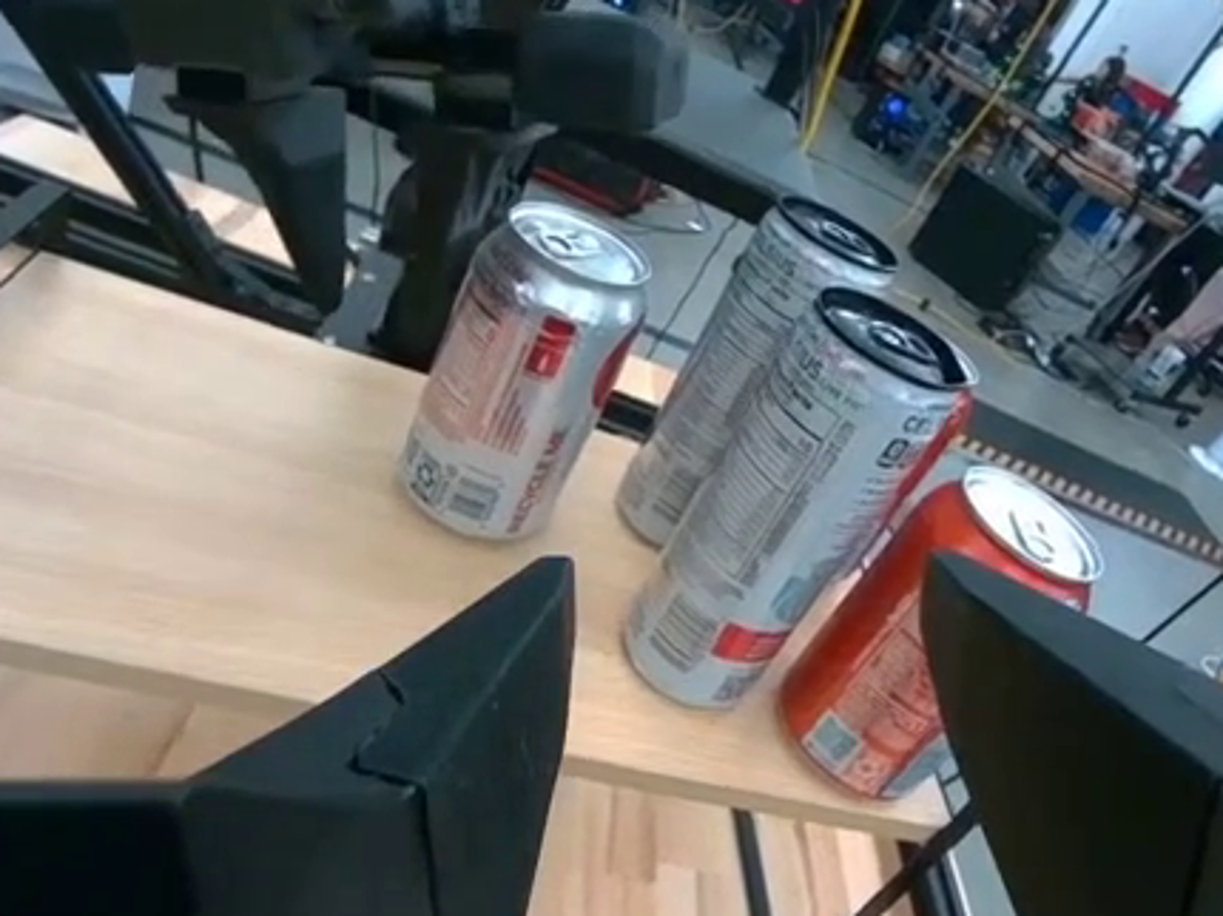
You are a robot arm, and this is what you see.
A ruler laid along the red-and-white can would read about five inches.
